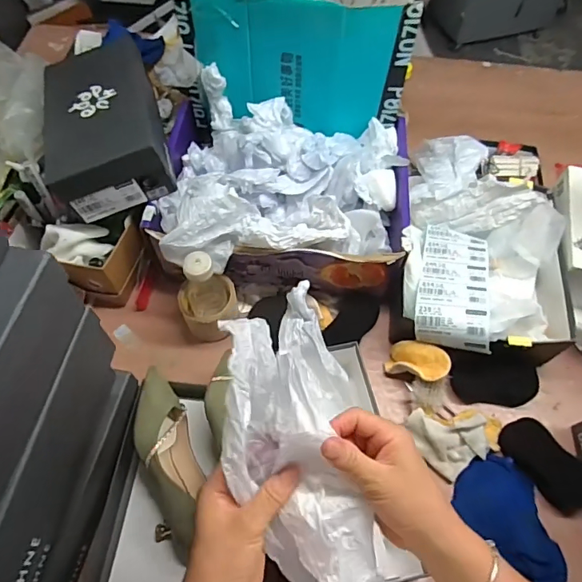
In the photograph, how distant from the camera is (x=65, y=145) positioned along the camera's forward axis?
2.175 ft

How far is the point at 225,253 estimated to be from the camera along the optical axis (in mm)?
657

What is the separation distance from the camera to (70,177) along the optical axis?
636 mm

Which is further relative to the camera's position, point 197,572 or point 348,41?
point 348,41

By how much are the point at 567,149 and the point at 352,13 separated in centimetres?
75.5

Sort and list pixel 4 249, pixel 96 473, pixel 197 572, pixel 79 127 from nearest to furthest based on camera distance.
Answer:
pixel 197 572 → pixel 4 249 → pixel 96 473 → pixel 79 127

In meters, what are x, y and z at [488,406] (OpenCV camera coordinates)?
(0.302, 0.177, 0.702)

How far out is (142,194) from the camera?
688 mm

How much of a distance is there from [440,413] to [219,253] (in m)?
0.412

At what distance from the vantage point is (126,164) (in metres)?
0.646

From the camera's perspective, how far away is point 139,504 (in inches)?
24.95

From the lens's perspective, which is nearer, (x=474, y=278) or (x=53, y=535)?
(x=53, y=535)

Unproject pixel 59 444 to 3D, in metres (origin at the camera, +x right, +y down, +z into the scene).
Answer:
(-0.229, 0.151, 0.452)

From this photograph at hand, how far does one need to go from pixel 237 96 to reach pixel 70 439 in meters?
0.590

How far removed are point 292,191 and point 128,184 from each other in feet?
0.824

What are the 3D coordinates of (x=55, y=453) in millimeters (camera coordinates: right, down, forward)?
(-230, 159, 448)

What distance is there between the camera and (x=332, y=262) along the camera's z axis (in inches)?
27.07

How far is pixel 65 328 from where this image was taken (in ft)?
1.392

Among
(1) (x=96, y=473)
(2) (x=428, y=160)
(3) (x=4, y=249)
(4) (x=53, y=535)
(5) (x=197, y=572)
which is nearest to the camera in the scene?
(5) (x=197, y=572)

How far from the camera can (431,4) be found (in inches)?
85.34

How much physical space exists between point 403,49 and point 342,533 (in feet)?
2.155

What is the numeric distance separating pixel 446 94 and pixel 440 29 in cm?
125.5
